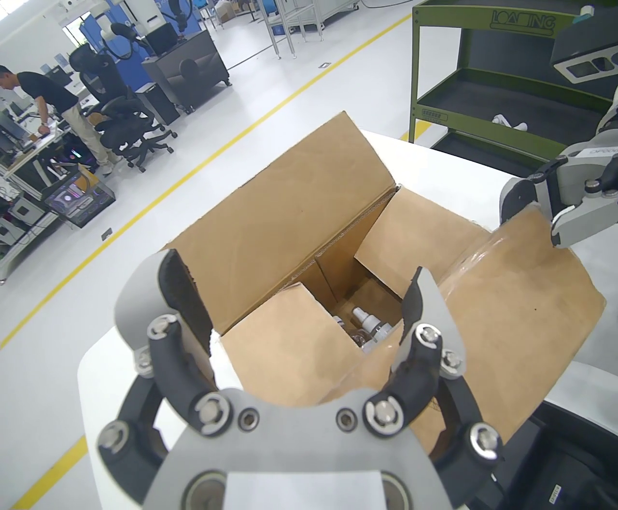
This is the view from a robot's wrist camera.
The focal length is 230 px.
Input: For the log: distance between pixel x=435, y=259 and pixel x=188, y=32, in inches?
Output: approx. 168.2 in
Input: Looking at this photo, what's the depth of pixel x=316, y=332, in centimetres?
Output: approx. 24.8 cm
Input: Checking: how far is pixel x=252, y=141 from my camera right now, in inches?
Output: approx. 83.6 in
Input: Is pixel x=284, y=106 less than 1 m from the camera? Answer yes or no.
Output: no
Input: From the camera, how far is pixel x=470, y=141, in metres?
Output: approx. 1.170 m
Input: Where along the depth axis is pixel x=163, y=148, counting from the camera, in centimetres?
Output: approx. 266.6 cm
